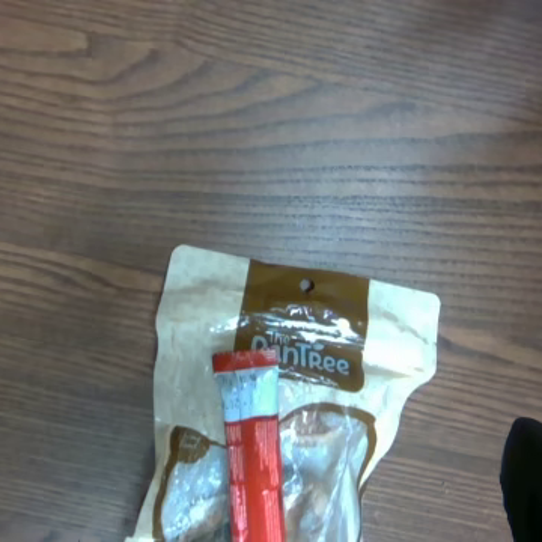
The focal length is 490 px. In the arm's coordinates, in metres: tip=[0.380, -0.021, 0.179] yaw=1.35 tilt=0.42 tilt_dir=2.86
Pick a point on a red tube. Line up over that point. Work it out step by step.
Red tube: at (247, 371)
Where the gripper would land: (228, 325)
Gap right in the image ≈ 0.010 m
Gap up in the image ≈ -0.021 m
Image right, in the arm's axes = (cos(yaw), sin(yaw)) = (cos(1.35), sin(1.35)) = (0.219, 0.976)
Image up, in the arm's axes = (-sin(yaw), cos(yaw)) = (-0.976, 0.219)
Move = gap right × image right + gap up × image up = 0.010 × (0.219, 0.976) + (-0.021) × (-0.976, 0.219) = (0.023, 0.005) m
New position = tip + move = (0.380, -0.021) + (0.023, 0.005) = (0.403, -0.016) m
Length of the move = √(0.023² + 0.005²) = 0.024 m
Lined up before moving (within 0.02 m)? 0.024 ≥ 0.02, so no
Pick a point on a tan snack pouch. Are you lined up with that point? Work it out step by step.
Tan snack pouch: at (348, 325)
Where the gripper would land: (228, 325)
Gap right in the image ≈ 0.066 m
Gap up in the image ≈ -0.001 m
Image right, in the arm's axes = (cos(yaw), sin(yaw)) = (cos(1.35), sin(1.35)) = (0.219, 0.976)
Image up, in the arm's axes = (-sin(yaw), cos(yaw)) = (-0.976, 0.219)
Move = gap right × image right + gap up × image up = 0.066 × (0.219, 0.976) + (-0.001) × (-0.976, 0.219) = (0.015, 0.064) m
New position = tip + move = (0.380, -0.021) + (0.015, 0.064) = (0.395, 0.043) m
Length of the move = √(0.015² + 0.064²) = 0.066 m
Lined up (within 0.02 m)? 0.066 ≥ 0.02, so no
